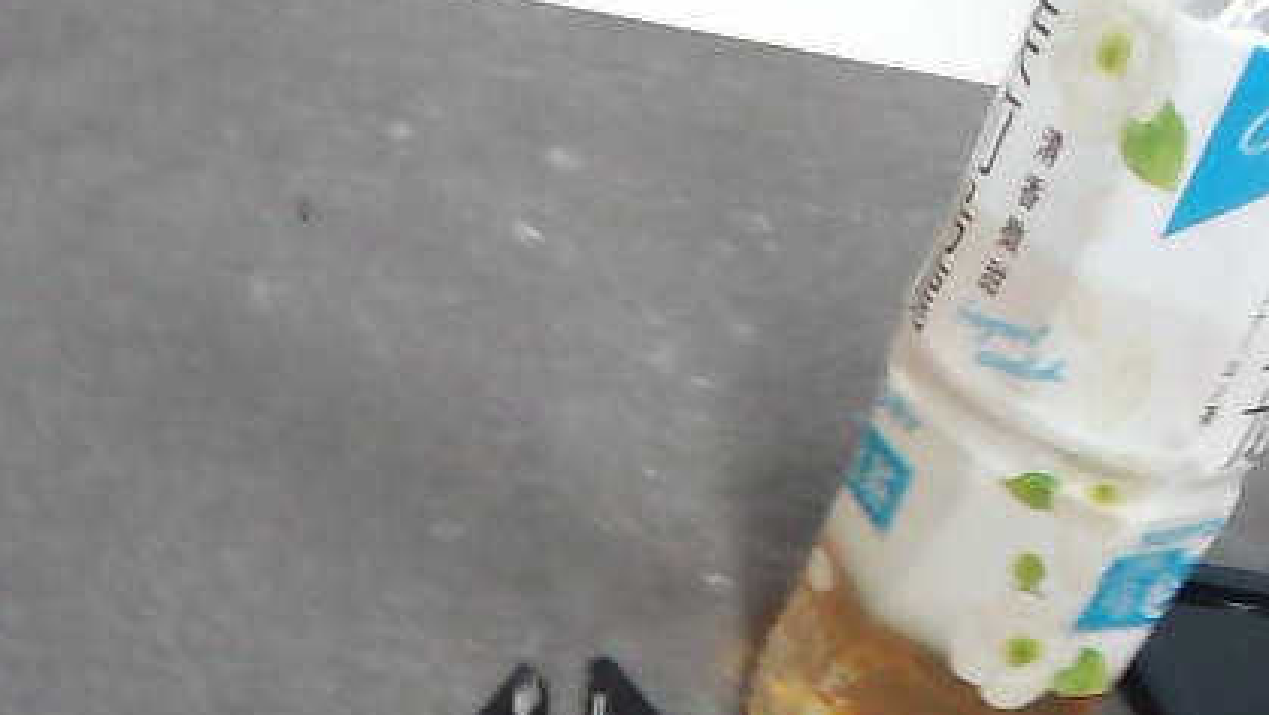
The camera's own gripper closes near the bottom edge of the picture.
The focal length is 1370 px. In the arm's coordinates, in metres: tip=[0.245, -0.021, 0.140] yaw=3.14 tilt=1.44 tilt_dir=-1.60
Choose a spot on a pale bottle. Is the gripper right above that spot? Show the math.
Pale bottle: at (1100, 313)
Where the gripper would land: below the image
Offset right in the image ≈ 0.080 m
Offset up in the image ≈ 0.093 m
Image right, in the arm's axes = (cos(yaw), sin(yaw)) = (cos(3.14), sin(3.14)) = (-1.000, 0.002)
Image up, in the arm's axes = (-sin(yaw), cos(yaw)) = (-0.002, -1.000)
Move = offset right * image right + offset up * image up = 0.080 * (-1.000, 0.002) + 0.093 * (-0.002, -1.000) = (-0.080, -0.093) m
Goal = tip + move = (0.245, -0.021) + (-0.080, -0.093) = (0.165, -0.114) m
Distance to move = sqrt((-0.080)^2 + (-0.093)^2) = 0.123 m
Lined up (within 0.02 m)? 0.123 >= 0.02, so no
